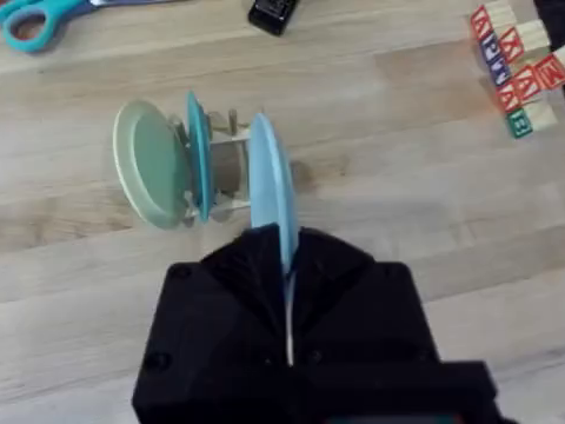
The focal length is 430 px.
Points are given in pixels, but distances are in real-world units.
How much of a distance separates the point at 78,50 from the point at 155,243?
220 mm

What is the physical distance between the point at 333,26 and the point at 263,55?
0.290ft

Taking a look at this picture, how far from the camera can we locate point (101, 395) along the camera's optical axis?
0.403 meters

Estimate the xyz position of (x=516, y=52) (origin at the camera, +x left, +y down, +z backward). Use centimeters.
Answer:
(-24.2, -16.5, -44.1)

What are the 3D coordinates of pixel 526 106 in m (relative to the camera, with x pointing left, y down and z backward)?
(-0.259, -0.112, -0.453)

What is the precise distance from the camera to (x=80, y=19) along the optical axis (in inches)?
17.84

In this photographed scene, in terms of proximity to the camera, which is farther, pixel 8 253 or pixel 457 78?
pixel 457 78

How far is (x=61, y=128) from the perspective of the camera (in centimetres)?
43.5

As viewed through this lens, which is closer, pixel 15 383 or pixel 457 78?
pixel 15 383

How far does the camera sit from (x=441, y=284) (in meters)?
0.447

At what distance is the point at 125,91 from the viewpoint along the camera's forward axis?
44.6 centimetres

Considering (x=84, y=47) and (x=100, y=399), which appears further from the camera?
(x=84, y=47)

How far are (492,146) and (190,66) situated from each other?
342 mm

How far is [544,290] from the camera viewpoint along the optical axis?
0.456 m

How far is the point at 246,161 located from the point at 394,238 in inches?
6.83

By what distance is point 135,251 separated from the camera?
1.391 ft

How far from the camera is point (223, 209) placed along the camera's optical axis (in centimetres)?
43.2

